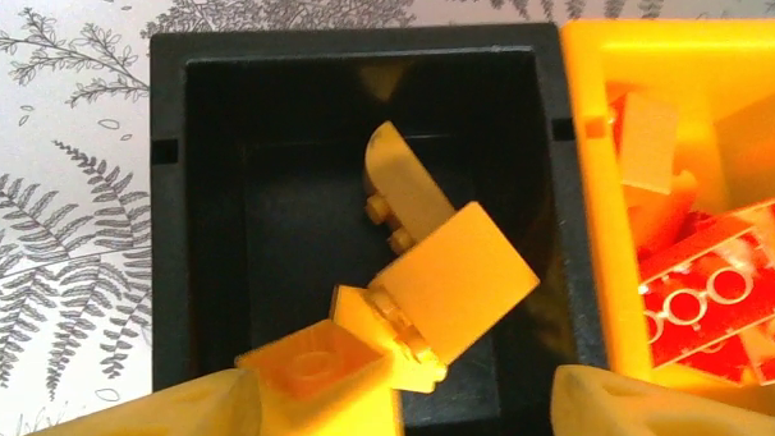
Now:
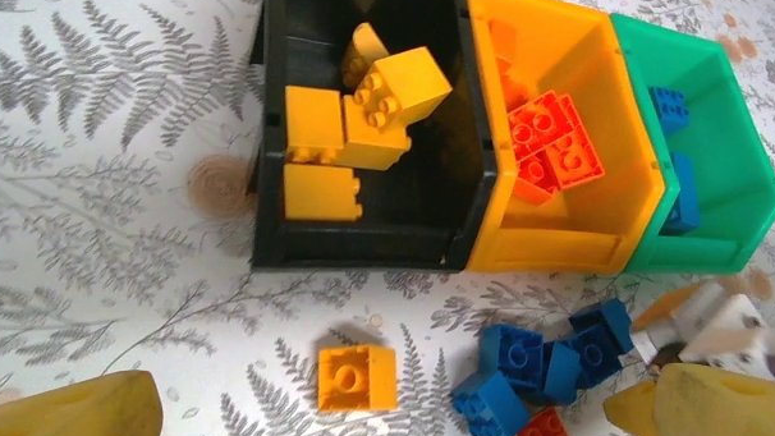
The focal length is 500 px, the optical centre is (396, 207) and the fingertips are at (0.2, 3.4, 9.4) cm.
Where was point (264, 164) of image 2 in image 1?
out of view
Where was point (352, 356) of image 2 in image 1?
out of view
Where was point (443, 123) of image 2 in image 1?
[533, 305]
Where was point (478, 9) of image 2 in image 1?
[593, 108]
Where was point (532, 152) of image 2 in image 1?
[708, 342]
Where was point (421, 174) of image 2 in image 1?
[501, 344]
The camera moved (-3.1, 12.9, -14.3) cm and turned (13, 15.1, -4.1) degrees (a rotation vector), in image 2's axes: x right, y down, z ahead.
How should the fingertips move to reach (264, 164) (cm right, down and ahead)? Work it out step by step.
In image 1: out of view, so can't triangulate
Depth by eye ≈ 21.9 cm
Right of the camera = (x − centre x) × depth ÷ focal length = (264 − 396) × 21.9 ÷ 500 = -5.8 cm
Down from the camera = (y − centre y) × depth ÷ focal length = (164 − 207) × 21.9 ÷ 500 = -1.9 cm
Offset = (right, down, depth) − fingertips = (-5.8, -1.9, 21.9) − (0.2, 3.4, 9.4) = (-6.0, -5.3, 12.5) cm
Between the fingers? no
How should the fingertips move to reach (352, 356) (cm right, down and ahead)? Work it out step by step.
In image 1: out of view, so can't triangulate
Depth by eye ≈ 25.8 cm
Right of the camera = (x − centre x) × depth ÷ focal length = (352 − 396) × 25.8 ÷ 500 = -2.3 cm
Down from the camera = (y − centre y) × depth ÷ focal length = (356 − 207) × 25.8 ÷ 500 = 7.7 cm
Offset = (right, down, depth) − fingertips = (-2.3, 7.7, 25.8) − (0.2, 3.4, 9.4) = (-2.5, 4.3, 16.4) cm
Between the fingers? no
